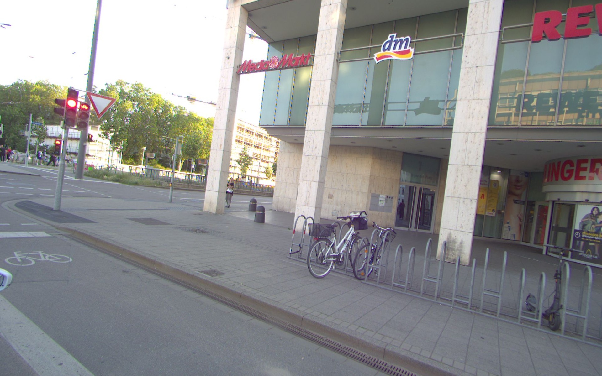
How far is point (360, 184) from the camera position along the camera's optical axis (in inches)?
670

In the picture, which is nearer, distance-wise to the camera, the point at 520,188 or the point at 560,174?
the point at 560,174

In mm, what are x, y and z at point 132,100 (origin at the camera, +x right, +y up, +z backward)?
(-42253, 22983, -76751)

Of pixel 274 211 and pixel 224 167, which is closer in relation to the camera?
pixel 224 167

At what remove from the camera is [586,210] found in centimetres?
1232

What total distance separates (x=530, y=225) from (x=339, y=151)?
12.2 m

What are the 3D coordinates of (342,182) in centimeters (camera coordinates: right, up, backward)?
(228, 74, -1750)

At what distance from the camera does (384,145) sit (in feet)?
52.0

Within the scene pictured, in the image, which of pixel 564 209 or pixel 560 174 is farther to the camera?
pixel 564 209

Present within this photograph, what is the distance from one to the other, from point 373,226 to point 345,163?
11.5 m

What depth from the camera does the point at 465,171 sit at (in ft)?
29.0

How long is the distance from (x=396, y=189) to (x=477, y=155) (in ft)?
27.3

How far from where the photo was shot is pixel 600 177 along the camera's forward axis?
1162cm

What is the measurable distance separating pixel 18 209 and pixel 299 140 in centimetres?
1241

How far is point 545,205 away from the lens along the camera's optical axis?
56.2ft

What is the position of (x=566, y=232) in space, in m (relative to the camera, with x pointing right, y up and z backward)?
(11.11, -1.46, -13.04)

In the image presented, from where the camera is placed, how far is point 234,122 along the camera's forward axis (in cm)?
1436

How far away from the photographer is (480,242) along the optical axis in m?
16.3

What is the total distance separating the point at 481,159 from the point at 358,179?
8615 millimetres

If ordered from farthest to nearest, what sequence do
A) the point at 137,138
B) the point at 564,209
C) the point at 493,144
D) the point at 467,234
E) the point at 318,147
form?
the point at 137,138, the point at 564,209, the point at 493,144, the point at 318,147, the point at 467,234

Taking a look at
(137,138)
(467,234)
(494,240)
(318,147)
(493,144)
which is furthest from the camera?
(137,138)

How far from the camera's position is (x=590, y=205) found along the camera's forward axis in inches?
480

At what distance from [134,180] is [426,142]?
79.2ft
